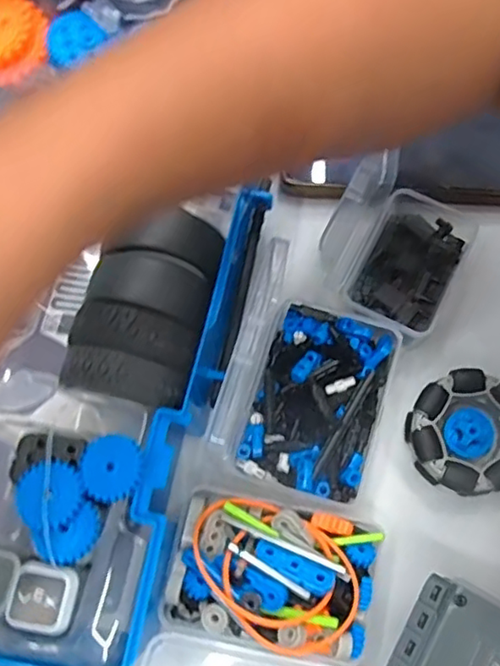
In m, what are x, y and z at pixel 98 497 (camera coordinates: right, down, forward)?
(-0.060, 0.066, 0.241)

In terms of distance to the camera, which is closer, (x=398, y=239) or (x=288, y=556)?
(x=288, y=556)

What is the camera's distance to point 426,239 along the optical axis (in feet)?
1.07

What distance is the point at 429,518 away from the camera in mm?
300

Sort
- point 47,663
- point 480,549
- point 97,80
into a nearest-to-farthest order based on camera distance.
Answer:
point 97,80 < point 47,663 < point 480,549

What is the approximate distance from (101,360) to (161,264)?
0.173 feet

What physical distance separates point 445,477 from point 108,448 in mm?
159

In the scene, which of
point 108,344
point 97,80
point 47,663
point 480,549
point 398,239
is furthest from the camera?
point 398,239

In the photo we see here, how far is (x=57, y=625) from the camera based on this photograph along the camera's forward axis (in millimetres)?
228

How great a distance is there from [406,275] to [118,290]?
0.494 feet

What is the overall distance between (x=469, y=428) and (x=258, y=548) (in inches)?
4.77

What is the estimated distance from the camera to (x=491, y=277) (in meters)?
0.33

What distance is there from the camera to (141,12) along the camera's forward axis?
32.8 centimetres

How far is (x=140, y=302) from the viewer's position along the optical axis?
273mm

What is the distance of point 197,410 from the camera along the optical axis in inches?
11.95

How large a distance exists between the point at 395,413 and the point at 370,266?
8.1cm

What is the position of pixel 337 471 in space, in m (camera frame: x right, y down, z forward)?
(0.043, 0.068, 0.289)

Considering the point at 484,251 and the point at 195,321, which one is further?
the point at 484,251

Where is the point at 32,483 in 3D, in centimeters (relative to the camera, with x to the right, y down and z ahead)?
(-8.6, 6.1, 24.4)

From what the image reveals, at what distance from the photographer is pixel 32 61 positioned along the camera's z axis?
0.32 meters

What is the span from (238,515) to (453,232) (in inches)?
7.63

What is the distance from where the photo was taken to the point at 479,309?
32.8 cm

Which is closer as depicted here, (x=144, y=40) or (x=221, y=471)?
(x=144, y=40)
